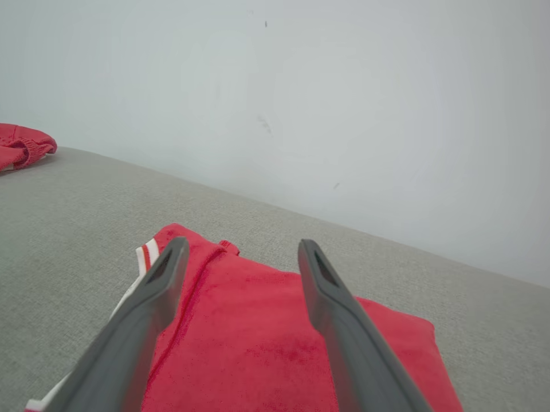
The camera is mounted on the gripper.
point (462, 56) depth (from camera) - 16.9 inches
point (514, 168) distance from lens - 17.9 inches
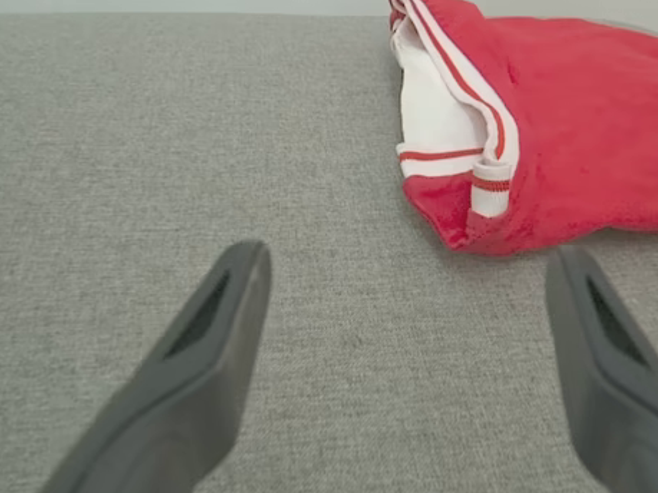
point (452, 407) depth (from camera) - 7.8 inches
point (545, 473) distance from lens - 7.3 inches
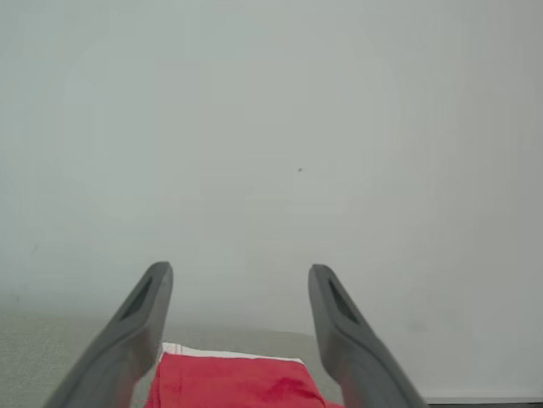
point (481, 254) depth (from camera) - 27.6 inches
point (224, 342) distance from lens - 15.8 inches
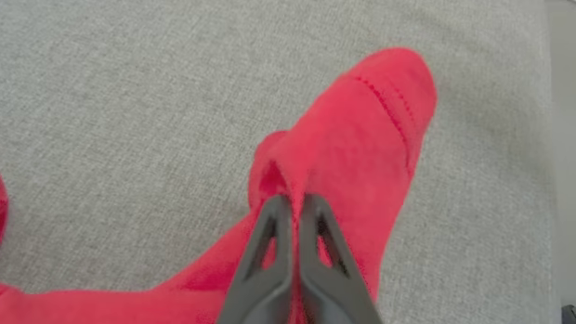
point (126, 71) depth (from camera) - 8.9 inches
point (35, 32) distance from lens - 9.4 inches
